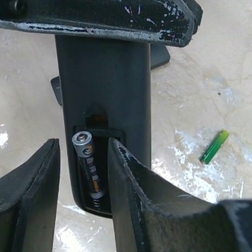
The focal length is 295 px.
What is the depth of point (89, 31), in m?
0.119
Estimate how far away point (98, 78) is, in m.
0.136
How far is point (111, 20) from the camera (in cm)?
11.8
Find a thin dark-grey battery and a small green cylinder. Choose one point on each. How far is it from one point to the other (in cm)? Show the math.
Thin dark-grey battery: at (87, 168), depth ≈ 15.1 cm
Small green cylinder: at (214, 147), depth ≈ 32.7 cm
Offset in the image plane ≈ 14.4 cm
Depth offset = 32.7 − 15.1 = 17.6 cm
Distance = √(offset in the image plane² + depth offset²) = √(14.4² + 17.6²) = 22.7 cm
